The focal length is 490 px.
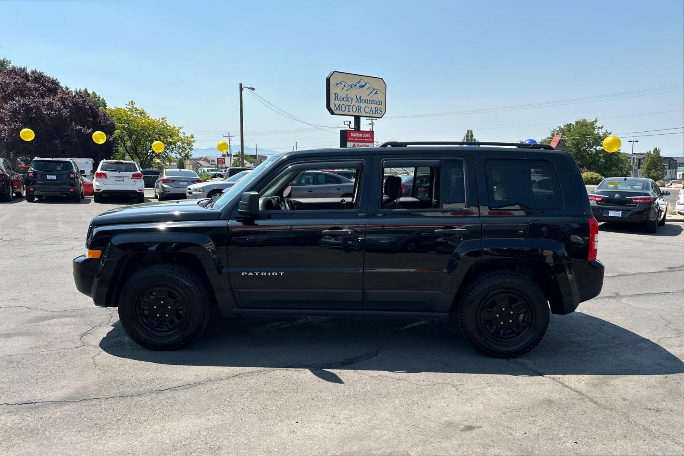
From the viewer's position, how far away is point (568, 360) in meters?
4.36

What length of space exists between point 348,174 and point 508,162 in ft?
4.73

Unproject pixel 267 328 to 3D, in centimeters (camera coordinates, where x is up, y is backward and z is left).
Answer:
(-104, -507, 77)

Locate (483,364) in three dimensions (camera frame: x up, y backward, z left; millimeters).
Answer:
(-1184, -4266, -1228)

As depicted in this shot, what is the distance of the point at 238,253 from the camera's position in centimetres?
427

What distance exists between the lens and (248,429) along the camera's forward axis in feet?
10.2

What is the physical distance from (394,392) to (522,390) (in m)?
0.98

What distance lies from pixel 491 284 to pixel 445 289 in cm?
39

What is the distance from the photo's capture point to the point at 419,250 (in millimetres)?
4219

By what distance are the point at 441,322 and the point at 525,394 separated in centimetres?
176

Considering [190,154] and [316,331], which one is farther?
[190,154]

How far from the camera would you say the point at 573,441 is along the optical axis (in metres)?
3.02

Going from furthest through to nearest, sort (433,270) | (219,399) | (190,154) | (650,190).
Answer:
(190,154) > (650,190) > (433,270) > (219,399)

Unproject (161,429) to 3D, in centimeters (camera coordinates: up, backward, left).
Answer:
(-127, -310, 113)

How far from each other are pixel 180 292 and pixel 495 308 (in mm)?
2767

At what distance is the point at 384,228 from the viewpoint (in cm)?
423

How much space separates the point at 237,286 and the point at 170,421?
4.47 ft

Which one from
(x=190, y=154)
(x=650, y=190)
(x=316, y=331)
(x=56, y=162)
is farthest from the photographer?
(x=190, y=154)

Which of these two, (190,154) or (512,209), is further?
(190,154)

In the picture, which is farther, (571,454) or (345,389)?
(345,389)

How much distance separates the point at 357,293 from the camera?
14.1 feet

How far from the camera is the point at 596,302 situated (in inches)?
247

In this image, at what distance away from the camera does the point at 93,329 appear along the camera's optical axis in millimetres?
4945
